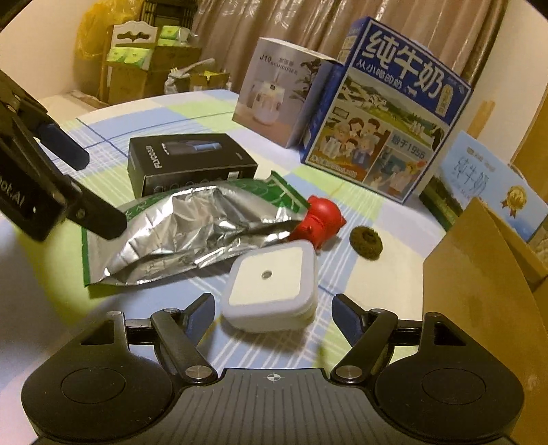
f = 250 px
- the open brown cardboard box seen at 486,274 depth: 0.162 metres
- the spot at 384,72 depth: 0.300 metres
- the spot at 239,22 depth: 1.185 metres
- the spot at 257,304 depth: 0.151 metres
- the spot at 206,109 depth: 0.474 metres
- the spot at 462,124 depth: 0.848 metres
